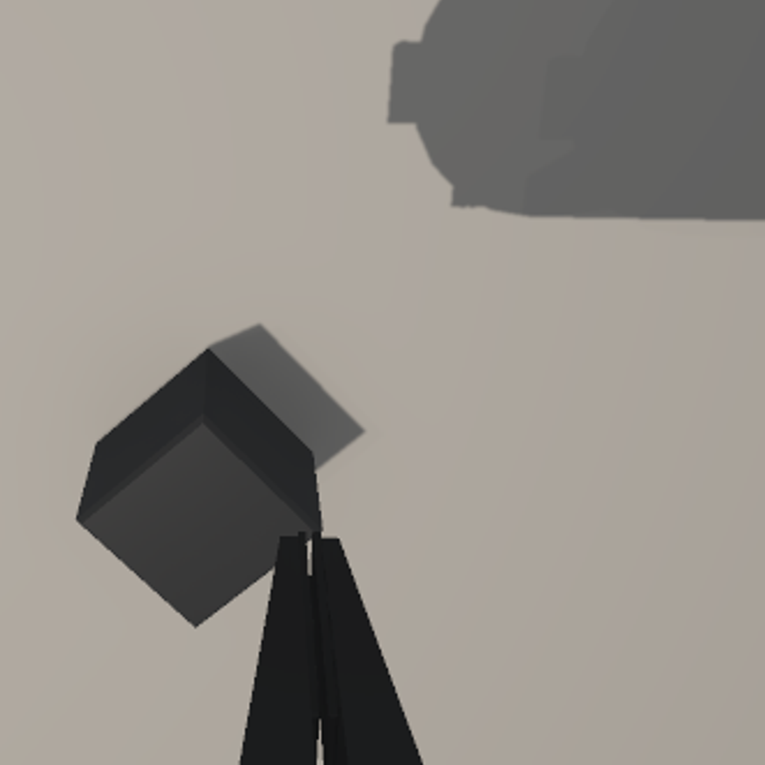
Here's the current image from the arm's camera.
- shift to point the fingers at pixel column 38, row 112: 6 centimeters left, 4 centimeters up
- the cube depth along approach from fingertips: 9 centimeters
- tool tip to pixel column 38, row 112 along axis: 13 centimeters
